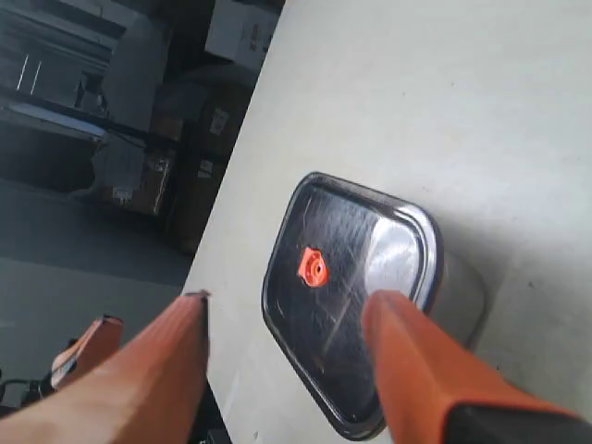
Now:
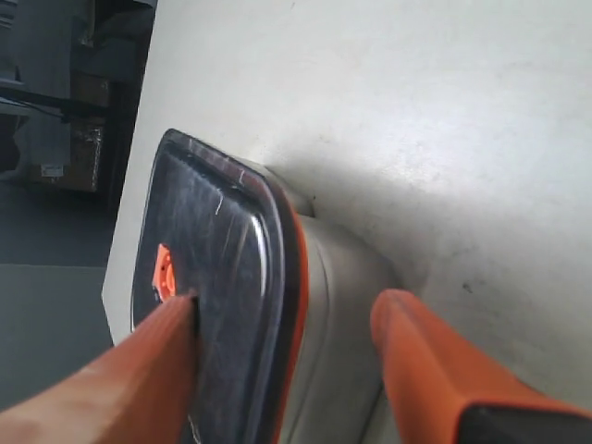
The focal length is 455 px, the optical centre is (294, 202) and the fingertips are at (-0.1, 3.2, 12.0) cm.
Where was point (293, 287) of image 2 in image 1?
[440, 269]
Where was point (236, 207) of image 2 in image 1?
[395, 224]
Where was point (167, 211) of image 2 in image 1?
[317, 225]
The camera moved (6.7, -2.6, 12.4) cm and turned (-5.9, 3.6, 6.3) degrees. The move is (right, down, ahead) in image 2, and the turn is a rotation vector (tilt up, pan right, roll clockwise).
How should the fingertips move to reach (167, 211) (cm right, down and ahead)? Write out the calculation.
In image 1: (317, 225)
Lens distortion: small
Corrected for the turn = (317, 225) rotated by (5.9, -3.6, -6.3) degrees = (288, 177)
Parallax in x = 288 - 167 = 121 px
Pixels from centre = 288 - 294 = -6 px
Depth = (focal length * move right - pixels from centre * move ahead) / parallax = (455 * 6.7 - (-6) * 12.4) / 121 = (3048.5 - (-74.4)) / 121 = 3122.9 / 121 = 25.8 cm
Right of the camera = (x - centre x) * depth / focal length = (167 - 294) * 25.8 / 455 = -7.2 cm
Down from the camera = (y - centre y) * depth / focal length = (211 - 202) * 25.8 / 455 = 0.5 cm
From the fingertips = (right, down, depth) - fingertips = (-7.2, 0.5, 25.8) - (-0.1, 3.2, 12.0) = (-7.1, -2.7, 13.8) cm
Between the fingers? no
